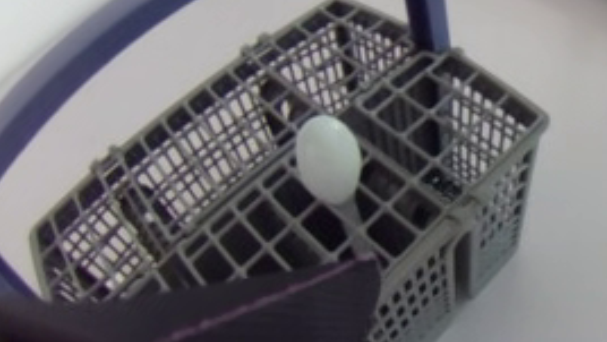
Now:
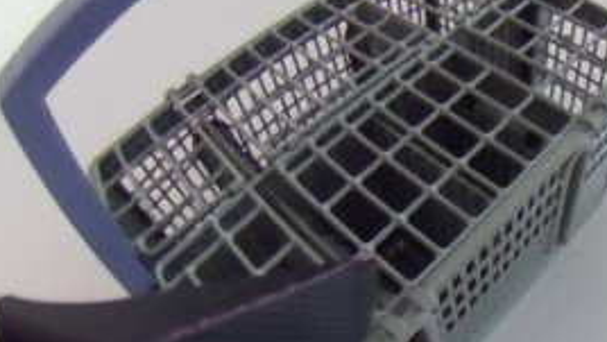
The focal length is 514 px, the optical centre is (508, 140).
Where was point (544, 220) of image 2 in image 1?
[440, 285]
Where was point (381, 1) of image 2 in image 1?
[285, 68]
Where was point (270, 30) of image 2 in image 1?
[181, 102]
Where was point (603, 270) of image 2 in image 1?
[514, 315]
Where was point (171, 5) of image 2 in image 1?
hidden
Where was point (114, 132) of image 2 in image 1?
[67, 170]
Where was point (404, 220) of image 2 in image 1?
hidden
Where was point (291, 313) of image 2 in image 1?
on the gripper
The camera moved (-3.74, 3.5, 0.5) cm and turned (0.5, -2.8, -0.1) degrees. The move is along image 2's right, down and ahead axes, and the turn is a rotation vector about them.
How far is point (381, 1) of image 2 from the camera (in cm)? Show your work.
Same point in image 1: (285, 68)
Lens distortion: too large to triangulate
Depth ~ 23.5 cm
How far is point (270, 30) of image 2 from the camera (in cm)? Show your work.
Same point in image 1: (181, 102)
Lens distortion: too large to triangulate
Depth ~ 21.9 cm
